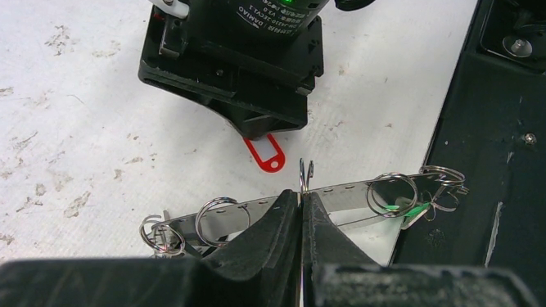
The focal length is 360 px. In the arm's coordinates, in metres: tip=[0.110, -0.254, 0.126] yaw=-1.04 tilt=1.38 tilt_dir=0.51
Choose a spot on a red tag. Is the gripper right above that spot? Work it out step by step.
Red tag: pixel (266, 151)
Where the gripper would land: (293, 258)
Offset right in the image ≈ -0.026 m
Offset up in the image ≈ 0.086 m
Image right, in the arm's axes = (cos(yaw), sin(yaw)) = (cos(-1.04), sin(-1.04)) = (0.506, -0.862)
Image up, in the arm's axes = (-sin(yaw), cos(yaw)) = (0.862, 0.506)
Move = offset right * image right + offset up * image up = -0.026 * (0.506, -0.862) + 0.086 * (0.862, 0.506) = (0.061, 0.066) m
Target = tip + move = (0.110, -0.254) + (0.061, 0.066) = (0.171, -0.188) m
Distance to move = sqrt(0.061^2 + 0.066^2) = 0.090 m
Lined up (within 0.02 m)? 0.090 >= 0.02, so no
